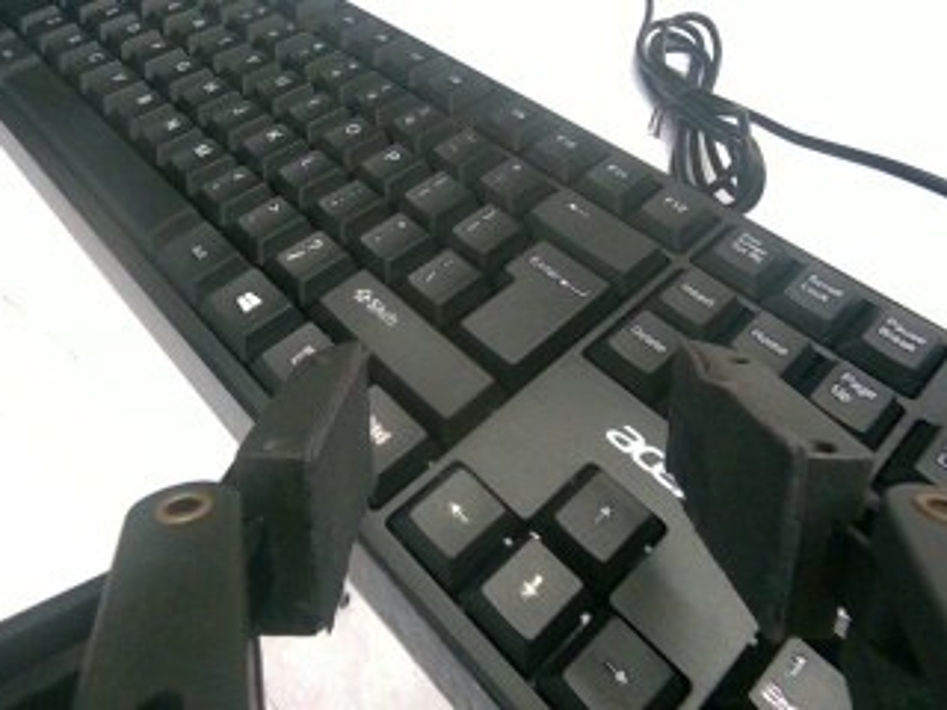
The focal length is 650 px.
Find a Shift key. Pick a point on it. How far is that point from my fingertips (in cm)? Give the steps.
Where the fingertips would meet: pixel (514, 391), depth ≈ 11.2 cm
Shift key: pixel (430, 377), depth ≈ 13.8 cm
Forward = object depth - fingertip depth = 13.8 - 11.2 = 2.6 cm
Right of the fingertips ≈ -1.6 cm
Down from the fingertips ≈ -0.2 cm
Total distance = √(forward² + right² + down²) = √(2.6² + (-1.6)² + (-0.2)²) = 3.1 cm
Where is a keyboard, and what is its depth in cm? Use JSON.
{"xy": [332, 193], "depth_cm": 17.3}
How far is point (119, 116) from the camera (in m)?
0.20
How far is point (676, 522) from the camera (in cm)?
12.1
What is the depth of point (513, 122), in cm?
18.9
